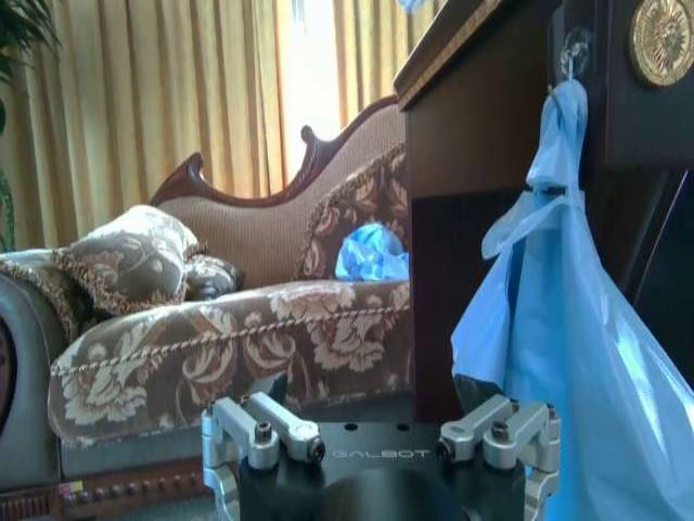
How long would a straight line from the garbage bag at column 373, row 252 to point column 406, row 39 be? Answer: Best guess: 1.63m.
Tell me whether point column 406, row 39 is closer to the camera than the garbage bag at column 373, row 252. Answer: no
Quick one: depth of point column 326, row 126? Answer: The camera is 2.38m from point column 326, row 126.
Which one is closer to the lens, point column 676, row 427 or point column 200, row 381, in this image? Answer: point column 676, row 427
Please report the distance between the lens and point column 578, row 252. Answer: Roughly 0.22m from the viewpoint.
